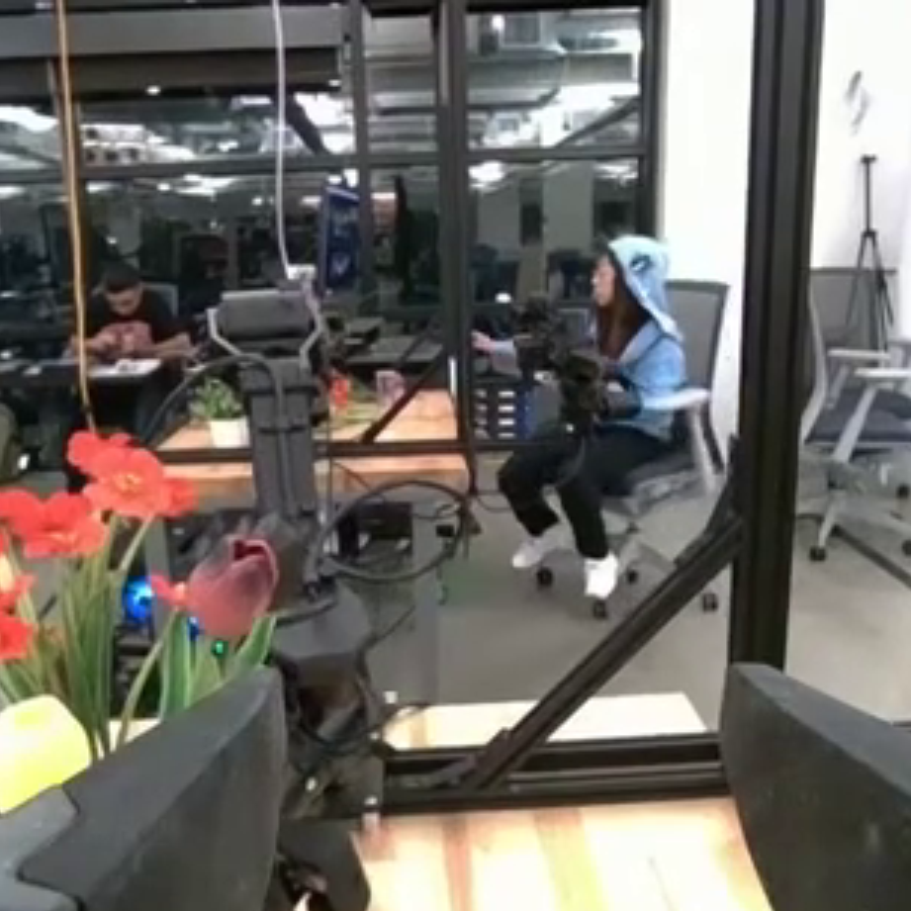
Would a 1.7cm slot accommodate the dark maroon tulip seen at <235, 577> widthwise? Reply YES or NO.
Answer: NO.
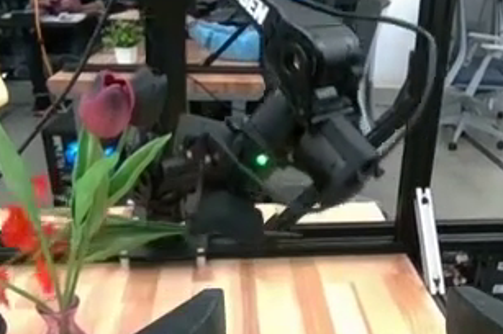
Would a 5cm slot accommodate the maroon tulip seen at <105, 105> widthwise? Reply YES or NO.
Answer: YES.
